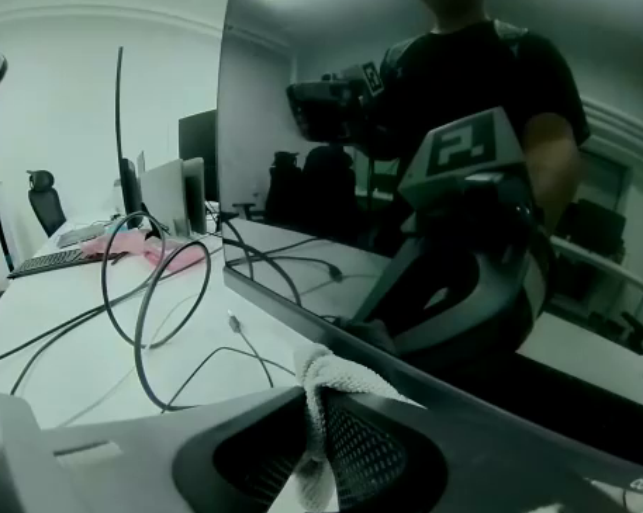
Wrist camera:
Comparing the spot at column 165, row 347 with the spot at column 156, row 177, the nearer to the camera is the spot at column 165, row 347.
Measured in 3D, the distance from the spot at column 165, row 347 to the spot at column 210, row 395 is 10.6 centimetres.
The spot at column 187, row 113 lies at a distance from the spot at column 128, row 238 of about 253.3 centimetres.
